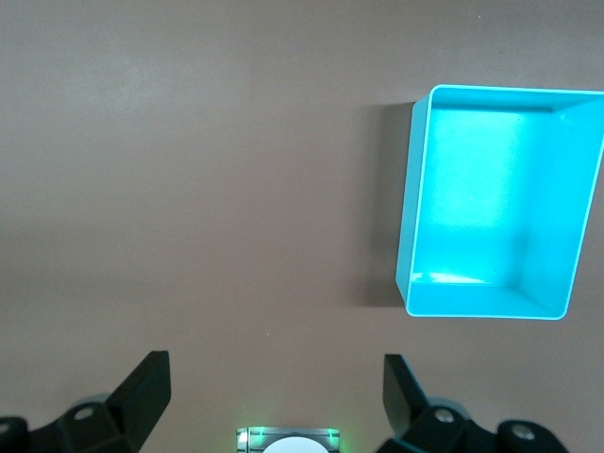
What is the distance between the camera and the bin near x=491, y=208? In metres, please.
0.607 metres.
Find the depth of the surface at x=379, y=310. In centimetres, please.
64.8 centimetres.
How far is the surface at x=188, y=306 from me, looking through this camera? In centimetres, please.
64.0 centimetres.
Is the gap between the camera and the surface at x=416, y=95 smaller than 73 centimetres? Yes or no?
Yes.
